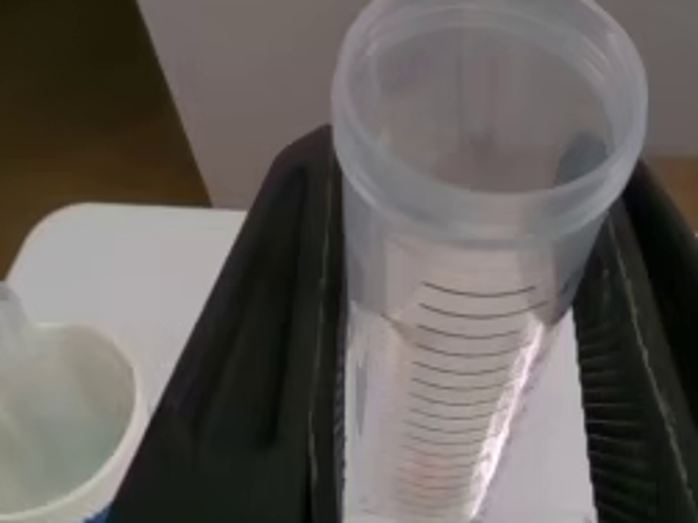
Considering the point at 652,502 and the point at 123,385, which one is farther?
the point at 123,385

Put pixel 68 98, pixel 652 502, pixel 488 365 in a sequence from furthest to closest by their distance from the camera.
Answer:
1. pixel 68 98
2. pixel 488 365
3. pixel 652 502

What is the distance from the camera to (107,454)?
0.319 m

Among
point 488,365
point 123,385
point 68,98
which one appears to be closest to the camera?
point 488,365

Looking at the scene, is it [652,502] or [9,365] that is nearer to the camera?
[652,502]

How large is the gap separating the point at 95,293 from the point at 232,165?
0.895m

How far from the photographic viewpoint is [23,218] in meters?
1.540

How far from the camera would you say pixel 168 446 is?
78 mm

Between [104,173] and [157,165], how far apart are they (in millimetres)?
95

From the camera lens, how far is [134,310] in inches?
17.93

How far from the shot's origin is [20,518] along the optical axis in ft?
0.982

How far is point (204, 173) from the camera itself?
134.0 centimetres

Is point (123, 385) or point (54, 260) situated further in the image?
point (54, 260)

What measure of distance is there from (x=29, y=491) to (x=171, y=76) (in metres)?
0.955

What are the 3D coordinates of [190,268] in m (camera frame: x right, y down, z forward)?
(-0.081, 0.003, 0.466)

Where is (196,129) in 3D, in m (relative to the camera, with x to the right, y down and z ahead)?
(-0.218, -0.190, 1.282)

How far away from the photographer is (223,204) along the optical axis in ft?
4.548

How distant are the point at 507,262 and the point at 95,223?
1.383 ft

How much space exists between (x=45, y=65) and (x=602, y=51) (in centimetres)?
181.6

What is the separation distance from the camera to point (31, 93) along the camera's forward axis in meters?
1.719

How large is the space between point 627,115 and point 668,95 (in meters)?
1.286

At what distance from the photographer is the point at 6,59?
70.45 inches

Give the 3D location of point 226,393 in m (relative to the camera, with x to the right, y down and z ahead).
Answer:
(-0.011, 0.012, 0.084)
